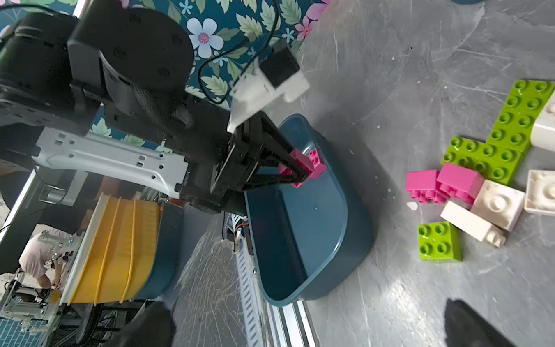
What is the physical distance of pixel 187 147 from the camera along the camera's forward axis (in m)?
0.275

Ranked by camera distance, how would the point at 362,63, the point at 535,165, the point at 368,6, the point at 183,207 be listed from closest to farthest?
the point at 535,165
the point at 362,63
the point at 368,6
the point at 183,207

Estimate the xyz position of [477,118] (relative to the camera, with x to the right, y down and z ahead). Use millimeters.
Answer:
(208, -54, 264)

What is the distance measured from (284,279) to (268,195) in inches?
6.03

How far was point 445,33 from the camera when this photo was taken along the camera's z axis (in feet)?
1.064

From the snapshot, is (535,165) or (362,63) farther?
(362,63)

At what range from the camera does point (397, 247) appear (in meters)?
0.298

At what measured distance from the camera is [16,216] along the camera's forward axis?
2.871 feet

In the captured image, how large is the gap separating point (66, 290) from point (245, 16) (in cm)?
72.5

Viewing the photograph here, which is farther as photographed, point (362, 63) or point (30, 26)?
point (362, 63)

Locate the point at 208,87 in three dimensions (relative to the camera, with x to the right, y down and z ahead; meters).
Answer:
(-0.181, -0.222, 0.760)

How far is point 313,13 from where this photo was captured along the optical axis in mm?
689

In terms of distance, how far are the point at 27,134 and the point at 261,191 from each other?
1.082 ft

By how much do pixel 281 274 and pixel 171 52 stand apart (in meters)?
0.290

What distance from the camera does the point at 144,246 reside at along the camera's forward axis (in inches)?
30.03

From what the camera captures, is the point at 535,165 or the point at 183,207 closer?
the point at 535,165

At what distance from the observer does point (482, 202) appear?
233 mm

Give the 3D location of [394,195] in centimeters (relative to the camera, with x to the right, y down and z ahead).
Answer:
(14.0, 2.4, 31.9)

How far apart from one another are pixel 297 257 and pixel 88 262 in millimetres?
545

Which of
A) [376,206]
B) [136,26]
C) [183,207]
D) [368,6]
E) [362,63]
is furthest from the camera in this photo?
[183,207]

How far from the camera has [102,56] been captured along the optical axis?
0.184 m

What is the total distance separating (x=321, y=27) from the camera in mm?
590

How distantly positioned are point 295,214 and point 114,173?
0.282m
